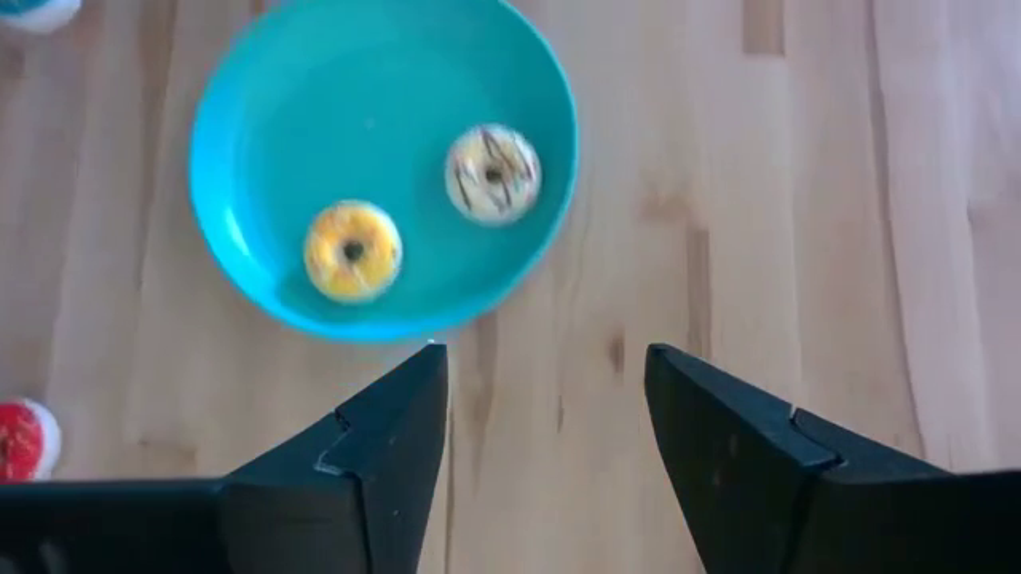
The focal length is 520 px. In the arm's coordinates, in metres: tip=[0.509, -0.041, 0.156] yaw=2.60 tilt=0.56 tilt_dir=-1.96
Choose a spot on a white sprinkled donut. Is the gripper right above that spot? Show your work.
White sprinkled donut: at (495, 174)
Spot straight below the gripper: (559, 383)
Offset right in the image ≈ -0.031 m
Offset up in the image ≈ 0.104 m
Image right, in the arm's axes = (cos(yaw), sin(yaw)) = (cos(2.60), sin(2.60)) = (-0.857, 0.516)
Image up, in the arm's axes = (-sin(yaw), cos(yaw)) = (-0.516, -0.857)
Move = offset right × image right + offset up × image up = -0.031 × (-0.857, 0.516) + 0.104 × (-0.516, -0.857) = (-0.027, -0.105) m
New position = tip + move = (0.509, -0.041) + (-0.027, -0.105) = (0.482, -0.146) m
Length of the move = √((-0.027)² + (-0.105)²) = 0.108 m
Lined up (within 0.02 m)? 0.108 ≥ 0.02, so no
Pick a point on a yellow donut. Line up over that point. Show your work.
Yellow donut: at (353, 241)
Spot straight below the gripper: (559, 383)
Offset right in the image ≈ -0.103 m
Offset up in the image ≈ 0.071 m
Image right, in the arm's axes = (cos(yaw), sin(yaw)) = (cos(2.60), sin(2.60)) = (-0.857, 0.516)
Image up, in the arm's axes = (-sin(yaw), cos(yaw)) = (-0.516, -0.857)
Move = offset right × image right + offset up × image up = -0.103 × (-0.857, 0.516) + 0.071 × (-0.516, -0.857) = (0.052, -0.114) m
New position = tip + move = (0.509, -0.041) + (0.052, -0.114) = (0.561, -0.155) m
Length of the move = √(0.052² + (-0.114)²) = 0.125 m
Lined up before the move (within 0.02 m)? 0.125 ≥ 0.02, so no
